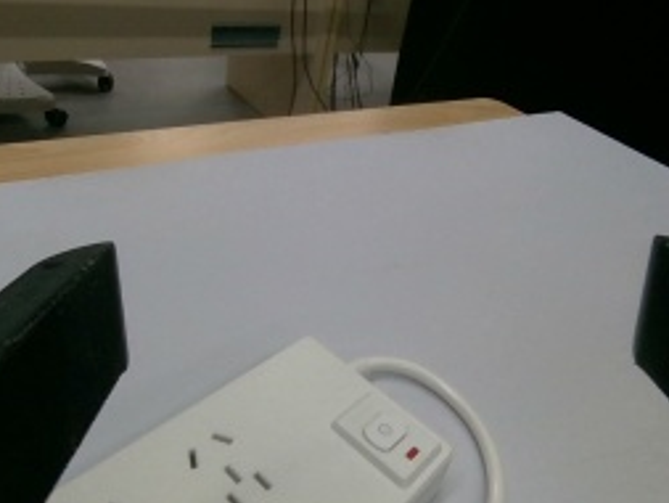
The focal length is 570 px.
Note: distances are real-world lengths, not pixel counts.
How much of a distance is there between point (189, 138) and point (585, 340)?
348 millimetres

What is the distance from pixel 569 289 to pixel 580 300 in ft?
0.035

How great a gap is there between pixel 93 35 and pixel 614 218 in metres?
1.255

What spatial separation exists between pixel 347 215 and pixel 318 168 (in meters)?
0.074

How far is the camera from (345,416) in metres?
0.237

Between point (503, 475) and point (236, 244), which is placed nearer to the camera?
point (503, 475)

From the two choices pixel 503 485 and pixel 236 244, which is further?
pixel 236 244

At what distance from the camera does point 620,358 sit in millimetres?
343

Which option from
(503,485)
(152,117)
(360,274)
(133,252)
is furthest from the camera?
(152,117)

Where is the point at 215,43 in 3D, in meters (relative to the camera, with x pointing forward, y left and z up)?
(1.498, 0.318, 0.555)

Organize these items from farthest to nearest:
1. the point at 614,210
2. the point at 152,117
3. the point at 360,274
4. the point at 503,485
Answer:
the point at 152,117 → the point at 614,210 → the point at 360,274 → the point at 503,485

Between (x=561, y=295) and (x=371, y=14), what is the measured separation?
1.505 m

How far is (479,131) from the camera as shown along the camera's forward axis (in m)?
0.618

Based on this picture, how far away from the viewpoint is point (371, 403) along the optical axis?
24.5 cm

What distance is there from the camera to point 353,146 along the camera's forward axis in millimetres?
519

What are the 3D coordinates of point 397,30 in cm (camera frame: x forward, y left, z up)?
(177.9, -19.9, 69.6)

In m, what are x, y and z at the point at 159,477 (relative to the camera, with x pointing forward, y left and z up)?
(0.201, 0.061, -0.079)

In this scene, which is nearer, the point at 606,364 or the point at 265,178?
the point at 606,364

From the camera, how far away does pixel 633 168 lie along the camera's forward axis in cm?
61.3

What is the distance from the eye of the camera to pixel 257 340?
298mm

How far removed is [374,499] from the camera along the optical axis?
0.211m

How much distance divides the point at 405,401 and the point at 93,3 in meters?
1.327

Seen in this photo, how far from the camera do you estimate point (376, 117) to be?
615mm
